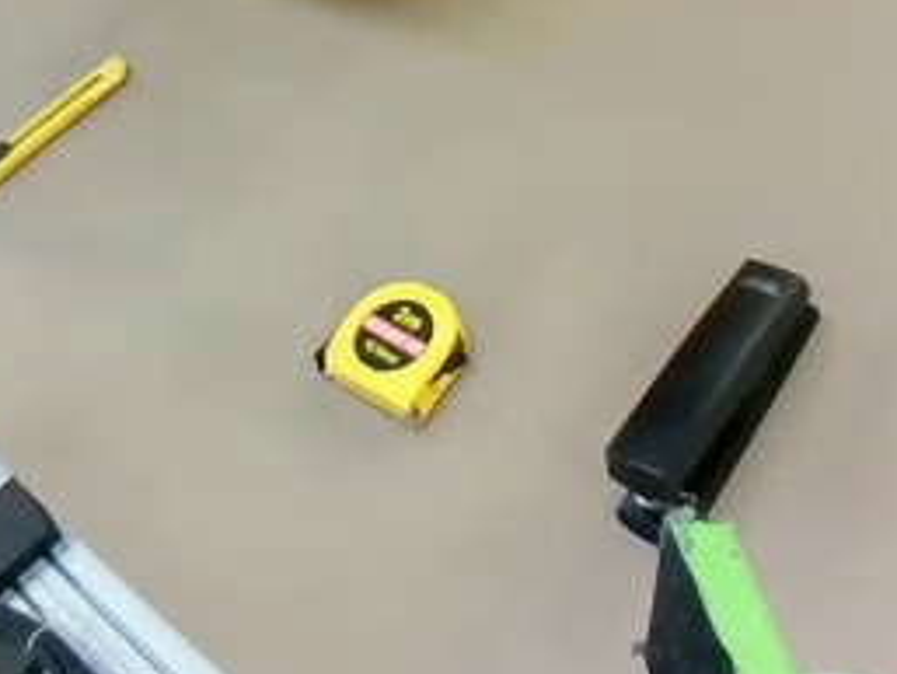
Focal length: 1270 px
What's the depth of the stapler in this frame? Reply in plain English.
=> The stapler sits about 46.2 cm away.
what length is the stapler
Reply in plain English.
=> My estimate is 12.0 cm.
